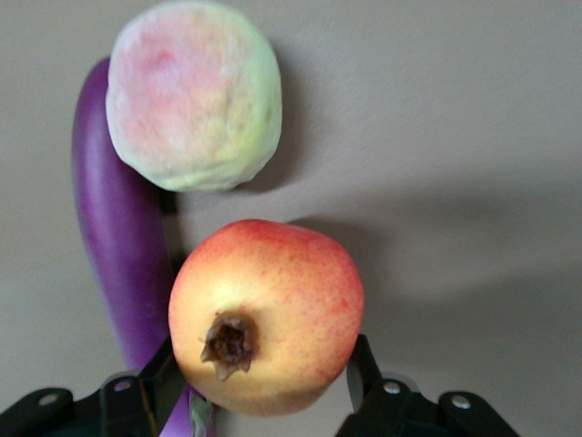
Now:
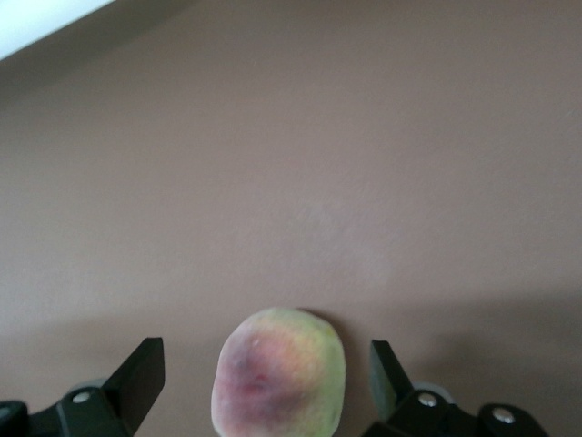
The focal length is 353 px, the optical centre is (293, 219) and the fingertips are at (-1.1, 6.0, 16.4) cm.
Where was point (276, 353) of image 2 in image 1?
[182, 23]
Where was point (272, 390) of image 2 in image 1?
[180, 65]
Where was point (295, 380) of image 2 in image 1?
[210, 51]
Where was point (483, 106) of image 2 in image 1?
out of view
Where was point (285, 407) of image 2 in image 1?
[200, 85]
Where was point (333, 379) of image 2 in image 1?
[263, 63]
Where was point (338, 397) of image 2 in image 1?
[272, 91]
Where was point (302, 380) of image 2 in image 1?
[220, 52]
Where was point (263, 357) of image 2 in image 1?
[163, 29]
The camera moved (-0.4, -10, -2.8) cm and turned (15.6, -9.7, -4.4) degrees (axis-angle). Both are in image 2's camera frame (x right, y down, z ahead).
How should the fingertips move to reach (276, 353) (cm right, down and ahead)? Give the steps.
Same point in image 1: (182, 23)
Lens distortion: small
With the camera's turn undone = (182, 23) rotated by (-15.6, 9.7, 4.4) degrees = (263, 134)
Parallax in y = 134 - 353 = -219 px
Pixels from centre = 134 - 219 = -85 px
Depth = (focal length * move down - pixels from centre * move ahead) / parallax = (353 * (-10) - (-85) * (-2.8)) / (-219) = (-3530 - 238) / (-219) = -3768 / (-219) = 17.2 cm
Right of the camera = (x - centre x) * depth / focal length = (276 - 293) * 17.2 / 353 = -0.8 cm
Down from the camera = (y - centre y) * depth / focal length = (353 - 219) * 17.2 / 353 = 6.5 cm
Offset = (right, down, depth) - fingertips = (-0.8, 6.5, 17.2) - (-1.1, 6.0, 16.4) = (0.3, 0.5, 0.8) cm
Would the fingertips close on that exact spot? maybe
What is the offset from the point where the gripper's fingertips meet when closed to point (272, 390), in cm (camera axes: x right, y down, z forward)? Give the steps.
Same point in image 1: (180, 65)
Lens distortion: small
With the camera's turn undone = (180, 65) rotated by (-15.6, 9.7, 4.4) degrees = (256, 168)
Parallax in y = 168 - 390 = -222 px
Pixels from centre = 168 - 219 = -51 px
Depth = (focal length * move down - pixels from centre * move ahead) / parallax = (353 * (-10) - (-51) * (-2.8)) / (-222) = (-3530 - 142.8) / (-222) = -3672.8 / (-222) = 16.5 cm
Right of the camera = (x - centre x) * depth / focal length = (272 - 293) * 16.5 / 353 = -1.0 cm
Down from the camera = (y - centre y) * depth / focal length = (390 - 219) * 16.5 / 353 = 8.0 cm
Offset = (right, down, depth) - fingertips = (-1.0, 8.0, 16.5) - (-1.1, 6.0, 16.4) = (0.1, 2.0, 0.1) cm
Would the fingertips close on that exact spot? no
